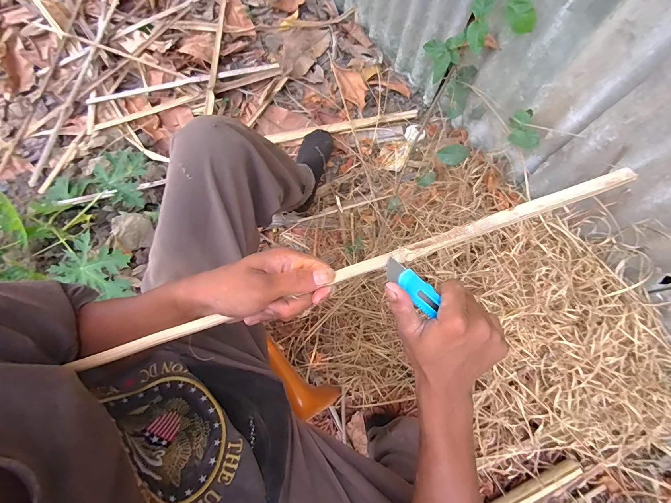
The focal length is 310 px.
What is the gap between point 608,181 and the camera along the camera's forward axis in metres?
0.27

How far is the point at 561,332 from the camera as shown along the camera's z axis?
1.992ft

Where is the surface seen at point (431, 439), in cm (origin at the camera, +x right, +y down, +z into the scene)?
(9.0, 17.6, 29.1)

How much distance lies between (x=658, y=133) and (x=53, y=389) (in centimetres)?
86.7

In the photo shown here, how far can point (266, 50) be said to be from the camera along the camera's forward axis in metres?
1.05

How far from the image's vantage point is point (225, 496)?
1.001ft

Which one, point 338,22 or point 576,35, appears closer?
point 576,35

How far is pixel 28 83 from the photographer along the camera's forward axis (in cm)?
100.1

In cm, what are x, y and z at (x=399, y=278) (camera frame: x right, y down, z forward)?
(5.9, 2.5, 28.3)

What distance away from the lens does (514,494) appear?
648 millimetres

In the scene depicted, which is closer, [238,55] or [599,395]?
[599,395]

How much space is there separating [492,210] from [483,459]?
57.9 centimetres

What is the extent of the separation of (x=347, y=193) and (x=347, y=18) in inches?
24.82

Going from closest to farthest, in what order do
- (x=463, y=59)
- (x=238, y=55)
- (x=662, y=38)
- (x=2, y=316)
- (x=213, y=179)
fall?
(x=2, y=316) < (x=213, y=179) < (x=662, y=38) < (x=463, y=59) < (x=238, y=55)

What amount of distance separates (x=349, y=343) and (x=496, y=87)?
2.353 ft

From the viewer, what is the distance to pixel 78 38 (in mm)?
992

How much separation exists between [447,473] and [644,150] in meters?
0.65

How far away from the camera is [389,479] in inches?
15.66

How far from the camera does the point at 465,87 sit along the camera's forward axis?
2.560 ft

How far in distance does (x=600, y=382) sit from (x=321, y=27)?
1236 millimetres

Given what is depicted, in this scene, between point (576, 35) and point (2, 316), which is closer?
point (2, 316)

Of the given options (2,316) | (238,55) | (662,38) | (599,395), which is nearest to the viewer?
(2,316)

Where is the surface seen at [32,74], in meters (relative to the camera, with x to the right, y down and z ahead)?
(-0.974, -0.570, 0.998)
